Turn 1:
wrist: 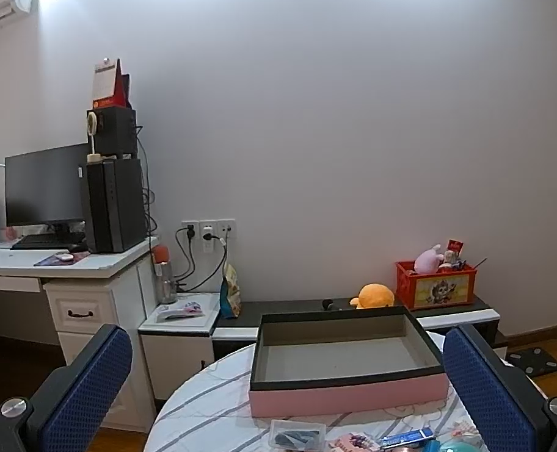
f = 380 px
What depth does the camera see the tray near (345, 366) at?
0.58 meters

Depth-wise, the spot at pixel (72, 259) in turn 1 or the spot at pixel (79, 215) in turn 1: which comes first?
The spot at pixel (72, 259) in turn 1

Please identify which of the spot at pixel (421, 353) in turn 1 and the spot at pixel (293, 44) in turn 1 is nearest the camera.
The spot at pixel (421, 353) in turn 1

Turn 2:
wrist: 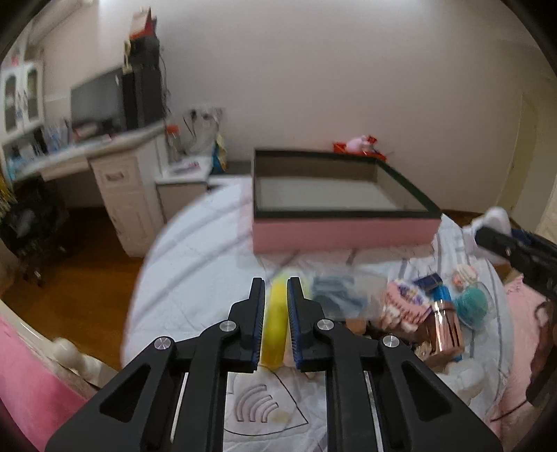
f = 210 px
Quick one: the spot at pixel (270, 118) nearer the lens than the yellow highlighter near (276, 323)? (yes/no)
No

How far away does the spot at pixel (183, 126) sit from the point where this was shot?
1.20 meters

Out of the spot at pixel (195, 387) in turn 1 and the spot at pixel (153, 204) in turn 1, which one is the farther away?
The spot at pixel (153, 204) in turn 1

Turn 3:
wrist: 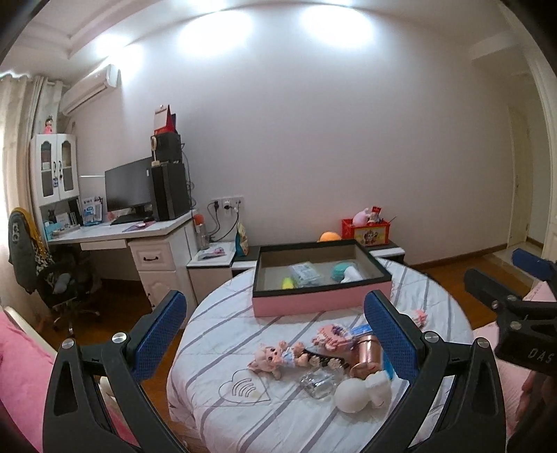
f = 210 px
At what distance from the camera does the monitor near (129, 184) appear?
1.38 meters

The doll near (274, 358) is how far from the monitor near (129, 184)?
1.68 meters

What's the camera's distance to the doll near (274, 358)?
0.25 meters

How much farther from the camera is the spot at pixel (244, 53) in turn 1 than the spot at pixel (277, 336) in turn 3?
1.24 meters

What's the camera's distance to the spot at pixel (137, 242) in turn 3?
1.09 meters

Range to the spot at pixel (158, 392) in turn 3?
0.77 meters

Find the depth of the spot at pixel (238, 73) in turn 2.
1.05 meters

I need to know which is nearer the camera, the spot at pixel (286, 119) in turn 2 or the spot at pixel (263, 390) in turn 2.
The spot at pixel (263, 390) in turn 2

